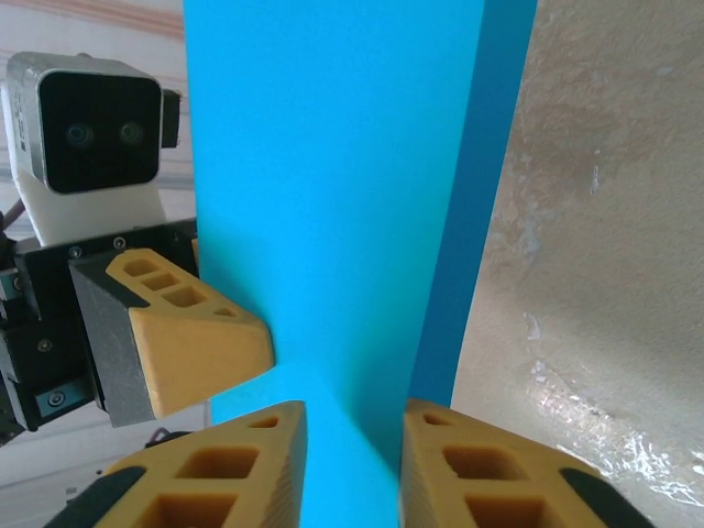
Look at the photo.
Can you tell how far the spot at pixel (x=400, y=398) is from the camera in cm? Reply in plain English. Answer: Seen from the camera, the spot at pixel (x=400, y=398) lies at a depth of 8.8 cm.
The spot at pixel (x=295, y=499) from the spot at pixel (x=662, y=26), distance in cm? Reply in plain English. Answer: A string stretched from the spot at pixel (x=295, y=499) to the spot at pixel (x=662, y=26) would measure 20.7 cm.
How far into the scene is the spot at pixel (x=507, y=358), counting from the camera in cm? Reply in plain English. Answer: The z-distance from the camera to the spot at pixel (x=507, y=358) is 23.6 cm.
